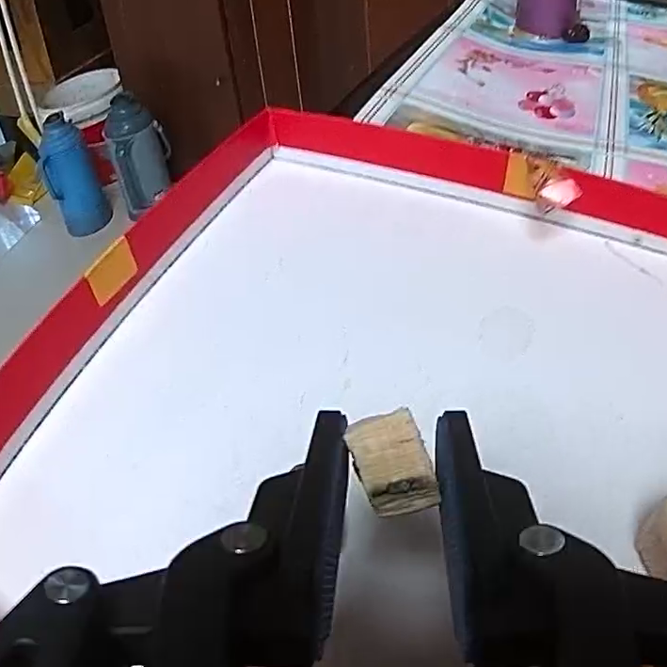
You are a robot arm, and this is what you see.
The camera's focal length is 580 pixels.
width (the pale fruit chunk) (centimeters): 1.4
the pale fruit chunk range from camera (centimeters): 10.2
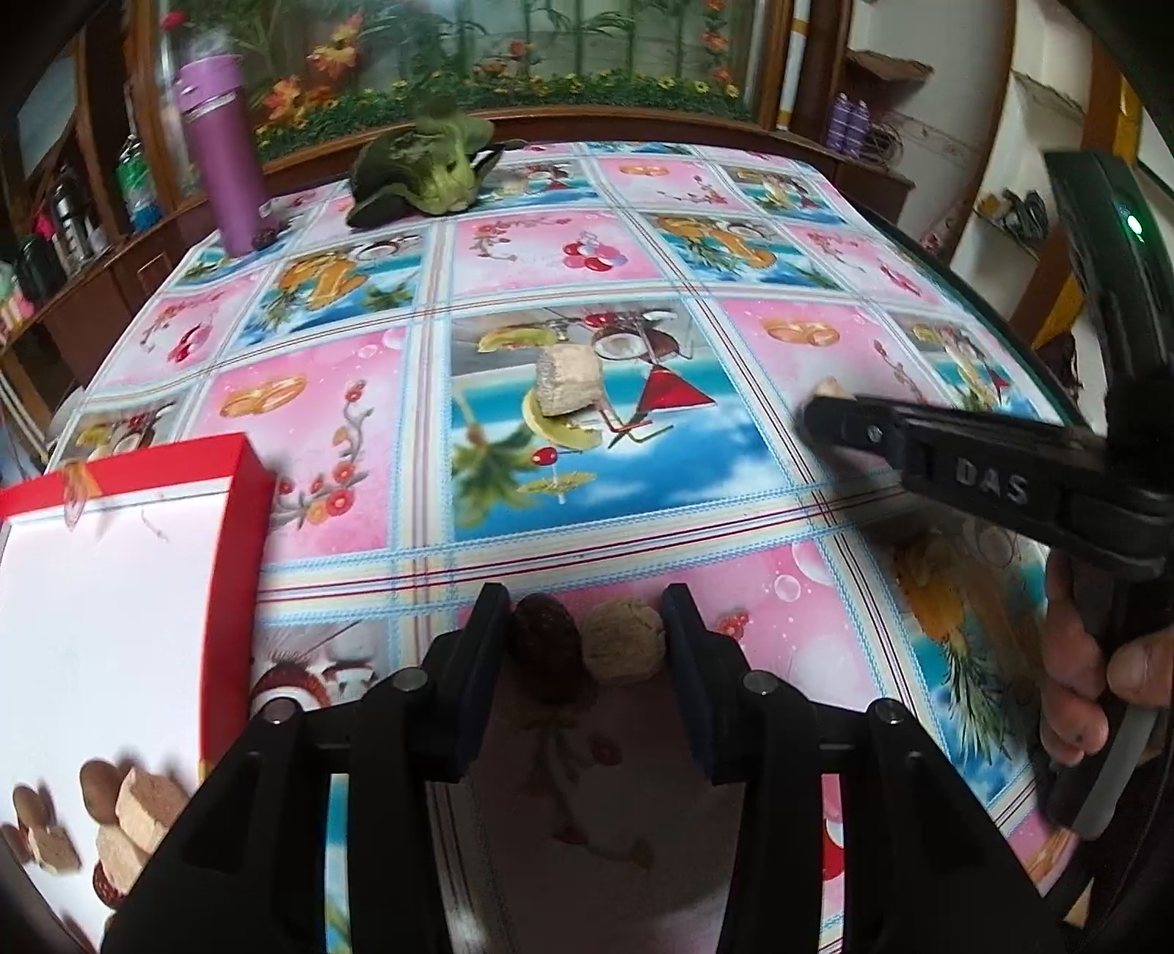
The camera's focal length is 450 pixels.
width (the pale walnut-like ball) (centimeters): 2.1
the dark red date range from camera (centimeters): 10.6
